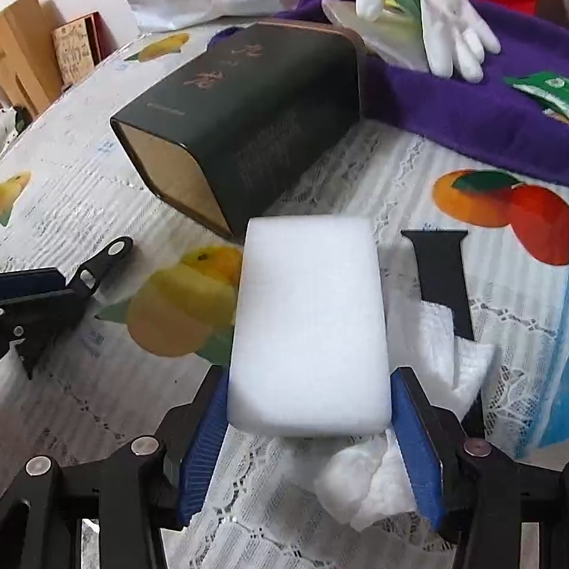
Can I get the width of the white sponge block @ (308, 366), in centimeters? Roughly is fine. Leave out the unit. 5
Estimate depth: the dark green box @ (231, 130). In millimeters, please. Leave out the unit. 137
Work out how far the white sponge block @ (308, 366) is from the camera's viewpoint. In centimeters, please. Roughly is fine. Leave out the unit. 11
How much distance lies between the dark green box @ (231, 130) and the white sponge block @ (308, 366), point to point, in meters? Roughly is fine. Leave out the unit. 0.09
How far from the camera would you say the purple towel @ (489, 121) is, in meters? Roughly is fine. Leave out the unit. 0.17
